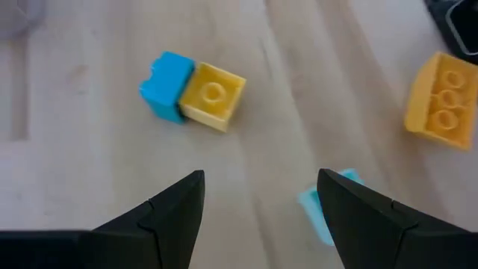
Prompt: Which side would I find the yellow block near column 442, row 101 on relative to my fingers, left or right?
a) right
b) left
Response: a

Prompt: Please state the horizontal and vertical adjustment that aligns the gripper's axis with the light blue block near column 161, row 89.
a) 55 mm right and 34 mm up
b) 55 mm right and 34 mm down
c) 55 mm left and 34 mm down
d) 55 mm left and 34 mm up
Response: d

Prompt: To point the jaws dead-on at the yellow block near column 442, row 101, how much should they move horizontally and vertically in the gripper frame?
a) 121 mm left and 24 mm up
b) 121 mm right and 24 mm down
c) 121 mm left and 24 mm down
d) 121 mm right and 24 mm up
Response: d

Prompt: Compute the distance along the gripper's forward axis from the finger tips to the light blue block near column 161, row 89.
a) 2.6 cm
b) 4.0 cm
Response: b

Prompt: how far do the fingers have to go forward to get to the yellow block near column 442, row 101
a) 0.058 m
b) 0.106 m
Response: a

